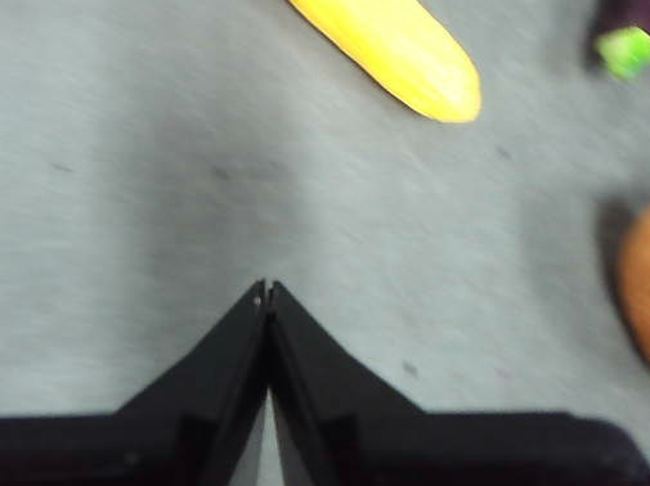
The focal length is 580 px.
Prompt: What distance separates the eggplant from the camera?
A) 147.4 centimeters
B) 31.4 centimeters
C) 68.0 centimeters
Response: B

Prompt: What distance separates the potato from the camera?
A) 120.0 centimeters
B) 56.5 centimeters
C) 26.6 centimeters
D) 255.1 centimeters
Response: C

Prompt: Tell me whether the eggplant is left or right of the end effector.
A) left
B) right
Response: B

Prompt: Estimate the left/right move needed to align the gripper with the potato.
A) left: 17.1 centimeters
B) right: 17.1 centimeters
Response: B

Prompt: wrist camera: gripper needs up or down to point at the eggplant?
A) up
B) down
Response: A

